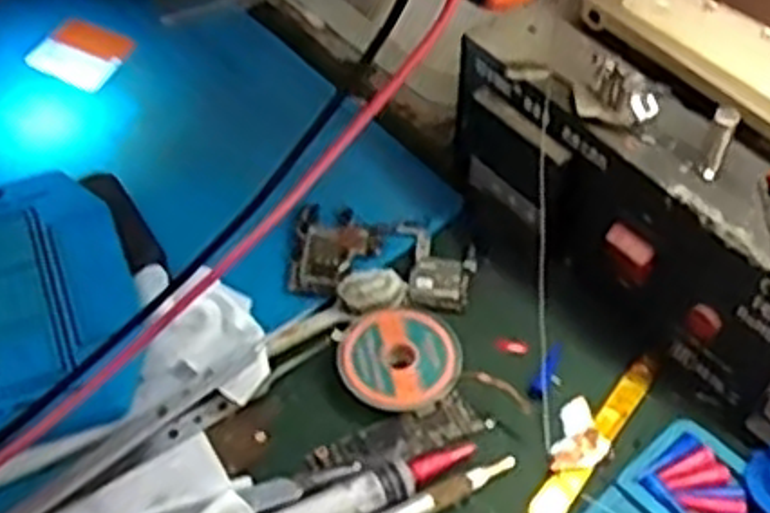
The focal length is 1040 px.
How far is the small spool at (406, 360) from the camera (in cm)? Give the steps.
Opposite edges: (335, 360), (463, 360)
Real size: about 4.9 cm
Size in the image = 463 - 335 = 128 px
Distance from the camera = focal length * real size / size in the image = 1040 * 4.9 / 128 = 39.8 cm
